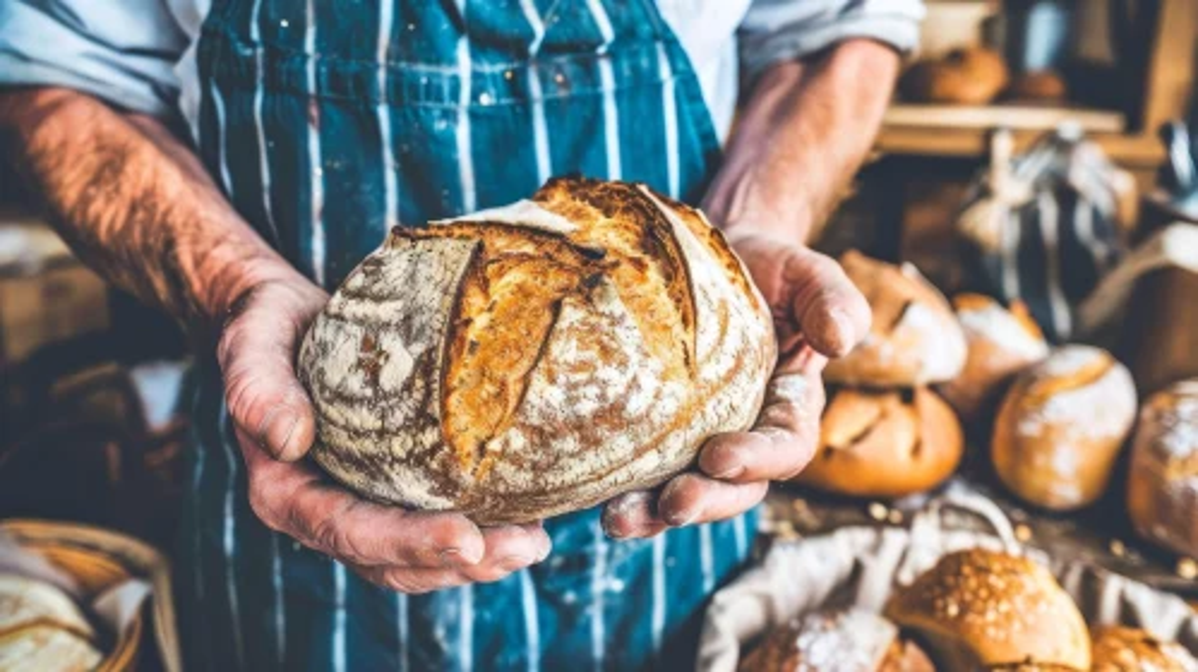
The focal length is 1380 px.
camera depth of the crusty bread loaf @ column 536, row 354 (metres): 0.704
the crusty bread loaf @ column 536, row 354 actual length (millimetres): 235
